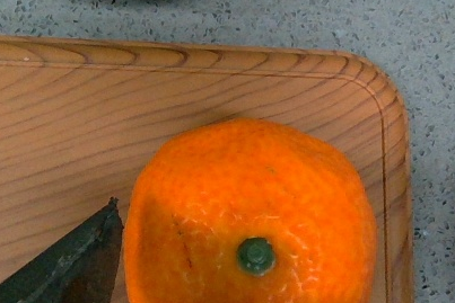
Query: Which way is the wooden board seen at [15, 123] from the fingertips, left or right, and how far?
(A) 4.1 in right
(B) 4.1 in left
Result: (B) 4.1 in left
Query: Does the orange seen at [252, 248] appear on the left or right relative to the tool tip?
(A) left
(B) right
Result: (A) left
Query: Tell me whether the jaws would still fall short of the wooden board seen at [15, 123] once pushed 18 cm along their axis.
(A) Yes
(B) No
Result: (B) No
